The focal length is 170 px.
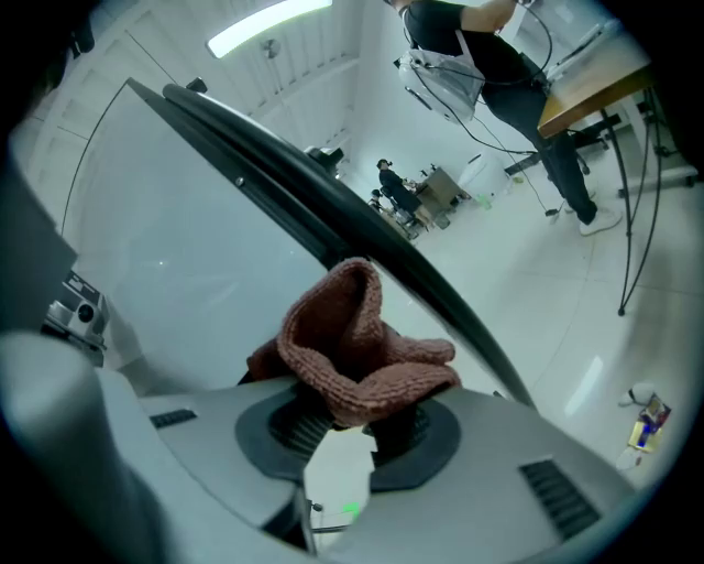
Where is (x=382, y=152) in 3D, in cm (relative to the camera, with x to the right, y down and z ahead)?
(64.8, -255.5, 283.4)

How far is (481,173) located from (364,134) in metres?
2.42

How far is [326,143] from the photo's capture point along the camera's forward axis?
2.84 m

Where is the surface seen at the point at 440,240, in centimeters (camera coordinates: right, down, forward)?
(125.8, -54.1, 211.1)

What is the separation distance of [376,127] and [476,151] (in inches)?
69.24

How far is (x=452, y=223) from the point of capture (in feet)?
6.91

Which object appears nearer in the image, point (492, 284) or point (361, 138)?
point (492, 284)

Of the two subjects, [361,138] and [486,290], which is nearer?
[486,290]

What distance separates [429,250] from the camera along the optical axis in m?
2.19

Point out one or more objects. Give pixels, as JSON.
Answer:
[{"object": "reddish-brown knitted cloth", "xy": [353, 346]}]

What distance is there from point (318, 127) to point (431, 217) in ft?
8.27

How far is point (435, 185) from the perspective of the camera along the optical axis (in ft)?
7.53

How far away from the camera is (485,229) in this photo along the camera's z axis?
1327 mm

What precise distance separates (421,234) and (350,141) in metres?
2.59

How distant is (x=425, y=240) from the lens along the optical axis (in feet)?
8.64

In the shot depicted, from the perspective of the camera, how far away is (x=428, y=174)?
250.3cm

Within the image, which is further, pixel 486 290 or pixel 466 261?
pixel 466 261

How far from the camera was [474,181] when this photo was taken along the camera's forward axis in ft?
4.78
